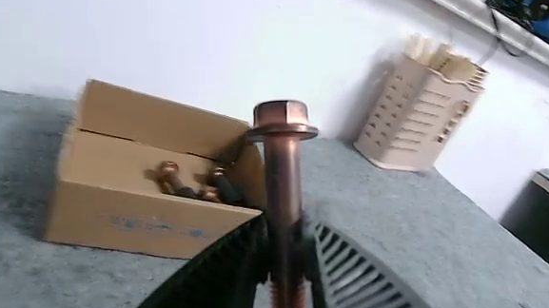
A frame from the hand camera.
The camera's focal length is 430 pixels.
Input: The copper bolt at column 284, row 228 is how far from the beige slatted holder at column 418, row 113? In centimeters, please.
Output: approx 53.3 cm
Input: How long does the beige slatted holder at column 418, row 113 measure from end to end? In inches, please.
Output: Roughly 8.0 in.
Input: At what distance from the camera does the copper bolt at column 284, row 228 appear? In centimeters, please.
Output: Approximately 11.6 cm.
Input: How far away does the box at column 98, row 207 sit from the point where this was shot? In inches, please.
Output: The box at column 98, row 207 sits about 10.5 in away.
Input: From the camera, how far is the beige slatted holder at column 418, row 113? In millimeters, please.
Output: Looks like 613 mm.
